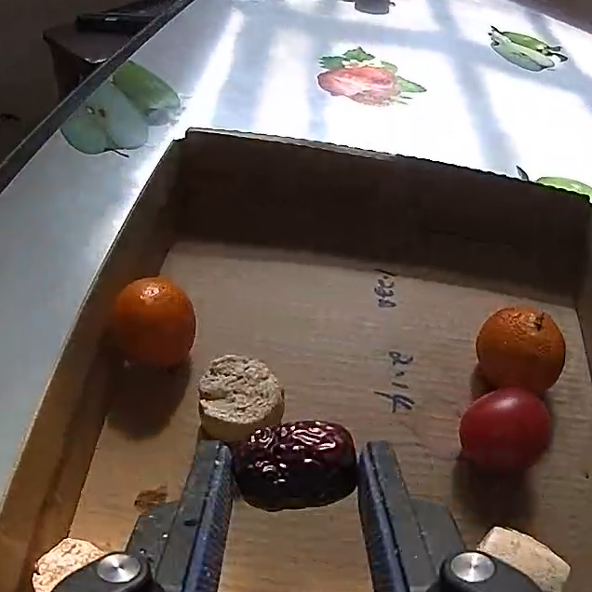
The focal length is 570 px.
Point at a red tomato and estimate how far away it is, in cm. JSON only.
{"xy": [507, 426], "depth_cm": 17.4}
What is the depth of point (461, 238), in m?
0.264
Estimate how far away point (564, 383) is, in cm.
21.7
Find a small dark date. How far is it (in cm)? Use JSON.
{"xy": [300, 464], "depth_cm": 11.4}
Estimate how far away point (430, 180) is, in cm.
24.9
